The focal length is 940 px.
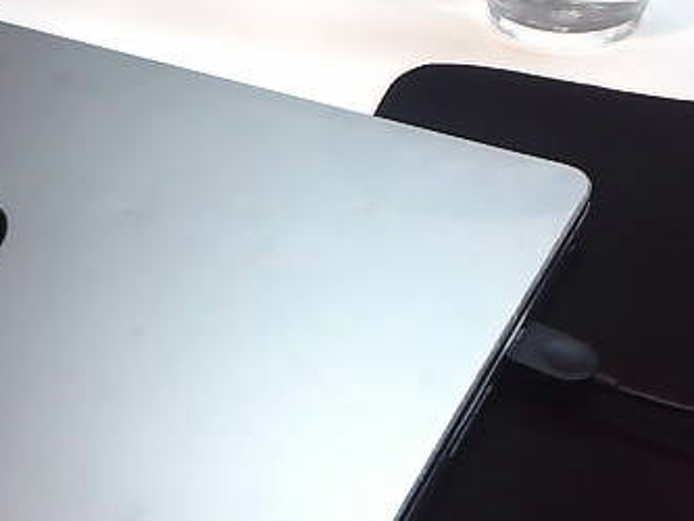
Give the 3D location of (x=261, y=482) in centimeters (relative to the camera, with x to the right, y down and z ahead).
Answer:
(-1.9, 5.0, 21.4)

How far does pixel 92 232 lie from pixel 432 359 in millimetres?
110

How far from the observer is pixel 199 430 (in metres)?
0.225

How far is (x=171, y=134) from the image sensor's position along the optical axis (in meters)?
0.315

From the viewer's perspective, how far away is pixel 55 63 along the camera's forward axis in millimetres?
354

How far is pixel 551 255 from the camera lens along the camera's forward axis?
26.7 centimetres

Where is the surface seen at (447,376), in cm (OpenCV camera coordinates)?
(2.4, 2.8, 23.6)

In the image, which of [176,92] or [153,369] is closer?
[153,369]

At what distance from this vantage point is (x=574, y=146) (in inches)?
13.02

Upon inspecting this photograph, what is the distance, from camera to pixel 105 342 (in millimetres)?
246

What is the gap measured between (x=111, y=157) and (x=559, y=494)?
173mm

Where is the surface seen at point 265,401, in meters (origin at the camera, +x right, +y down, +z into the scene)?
(-0.020, 0.034, 0.231)

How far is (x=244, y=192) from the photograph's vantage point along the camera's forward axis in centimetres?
29.0

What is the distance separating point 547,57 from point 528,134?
2.56 inches

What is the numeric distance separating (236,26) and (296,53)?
0.125 ft

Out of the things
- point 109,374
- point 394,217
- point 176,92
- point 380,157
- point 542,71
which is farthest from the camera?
point 542,71

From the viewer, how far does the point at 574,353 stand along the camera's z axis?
24.6 cm

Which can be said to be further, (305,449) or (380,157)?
(380,157)

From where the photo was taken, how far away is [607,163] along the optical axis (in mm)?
323

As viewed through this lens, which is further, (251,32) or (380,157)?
(251,32)

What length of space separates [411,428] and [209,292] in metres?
0.069

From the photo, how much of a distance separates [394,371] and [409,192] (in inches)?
2.76

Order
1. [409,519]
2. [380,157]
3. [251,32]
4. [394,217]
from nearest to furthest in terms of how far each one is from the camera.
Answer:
[409,519], [394,217], [380,157], [251,32]
